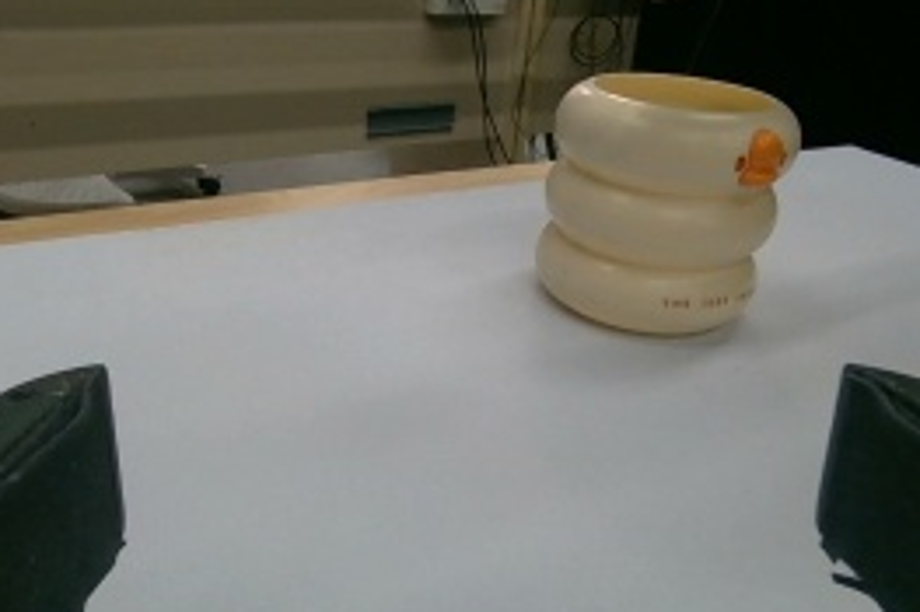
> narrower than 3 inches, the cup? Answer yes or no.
No
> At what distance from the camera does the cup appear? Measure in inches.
12.3
